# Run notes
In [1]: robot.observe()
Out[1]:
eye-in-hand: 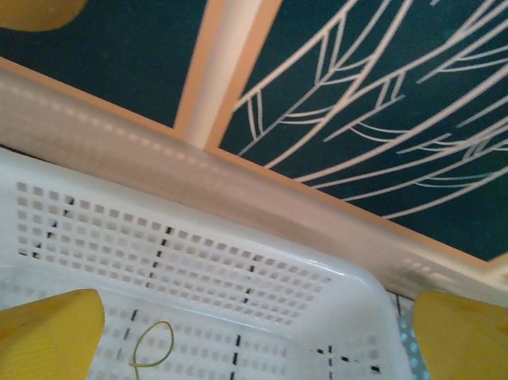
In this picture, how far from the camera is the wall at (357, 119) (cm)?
23.5
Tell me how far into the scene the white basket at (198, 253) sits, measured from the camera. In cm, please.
25.8
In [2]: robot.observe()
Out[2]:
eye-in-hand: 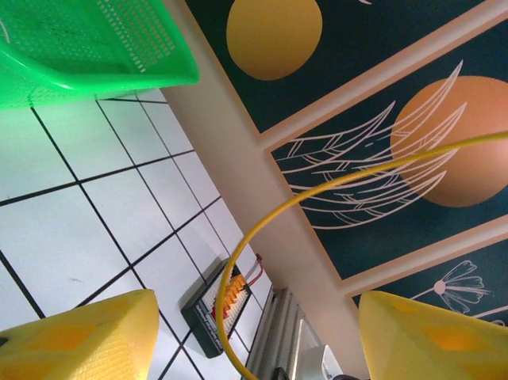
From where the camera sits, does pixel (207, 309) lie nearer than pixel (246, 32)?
yes
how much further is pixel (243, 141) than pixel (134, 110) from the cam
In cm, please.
17.1
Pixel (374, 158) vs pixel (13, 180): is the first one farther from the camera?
yes
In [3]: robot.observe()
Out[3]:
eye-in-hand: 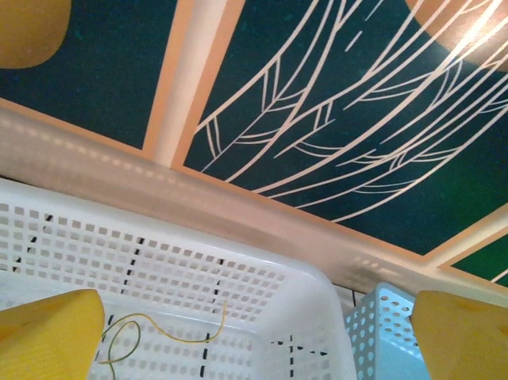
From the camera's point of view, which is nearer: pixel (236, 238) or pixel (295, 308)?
pixel (295, 308)
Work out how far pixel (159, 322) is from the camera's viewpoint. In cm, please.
31.1
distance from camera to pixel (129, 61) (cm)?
24.2
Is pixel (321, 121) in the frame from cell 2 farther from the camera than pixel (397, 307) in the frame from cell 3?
yes
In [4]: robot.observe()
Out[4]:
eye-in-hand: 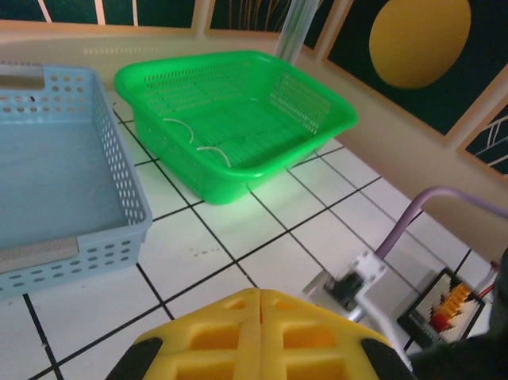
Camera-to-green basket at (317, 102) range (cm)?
61.5
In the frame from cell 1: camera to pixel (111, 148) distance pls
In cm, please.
29.8
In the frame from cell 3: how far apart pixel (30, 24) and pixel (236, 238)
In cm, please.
27.9
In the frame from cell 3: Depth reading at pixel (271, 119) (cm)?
26.7
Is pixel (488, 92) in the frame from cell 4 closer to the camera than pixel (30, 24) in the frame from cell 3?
no
